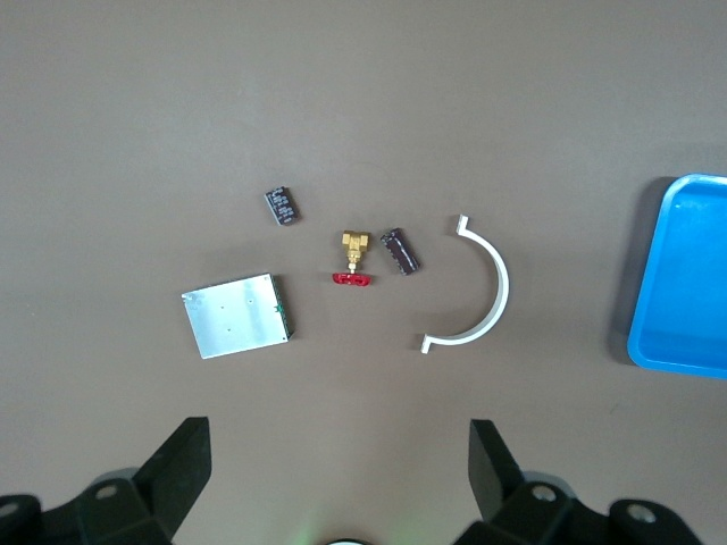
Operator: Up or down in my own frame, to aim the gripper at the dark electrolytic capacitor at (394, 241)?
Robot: Up
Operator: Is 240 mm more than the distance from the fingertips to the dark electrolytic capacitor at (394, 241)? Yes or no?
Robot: No
